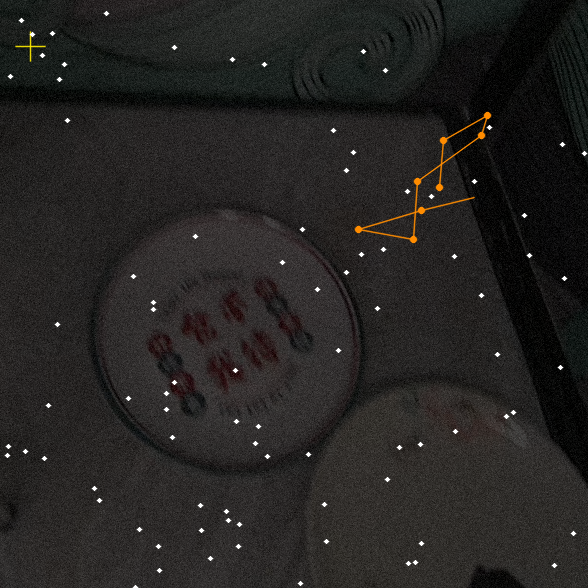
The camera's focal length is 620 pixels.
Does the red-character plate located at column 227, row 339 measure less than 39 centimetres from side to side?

yes

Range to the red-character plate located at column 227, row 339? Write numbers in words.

forty-six centimetres

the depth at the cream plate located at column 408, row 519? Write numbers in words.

forty-one centimetres

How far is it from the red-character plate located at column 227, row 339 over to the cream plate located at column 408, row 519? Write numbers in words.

seventeen centimetres

